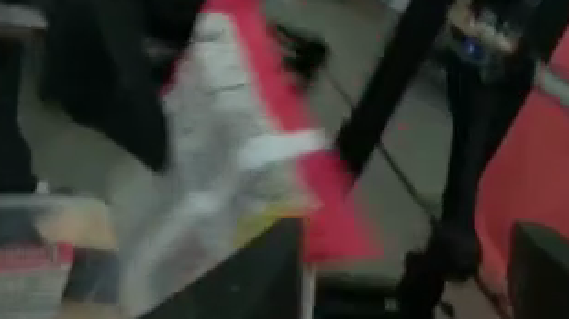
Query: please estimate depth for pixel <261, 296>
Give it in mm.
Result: 74
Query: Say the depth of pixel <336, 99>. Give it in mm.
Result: 4264
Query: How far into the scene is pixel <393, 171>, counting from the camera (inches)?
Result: 150.4
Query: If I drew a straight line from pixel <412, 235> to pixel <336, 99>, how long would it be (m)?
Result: 1.391
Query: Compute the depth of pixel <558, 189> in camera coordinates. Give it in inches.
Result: 106.4
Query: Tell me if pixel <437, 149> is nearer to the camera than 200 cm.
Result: no
